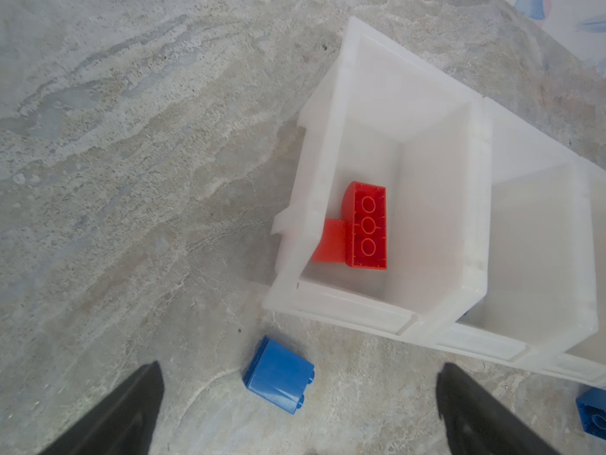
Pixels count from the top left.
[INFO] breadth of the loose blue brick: 4.0 centimetres
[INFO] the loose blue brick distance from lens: 19.0 centimetres
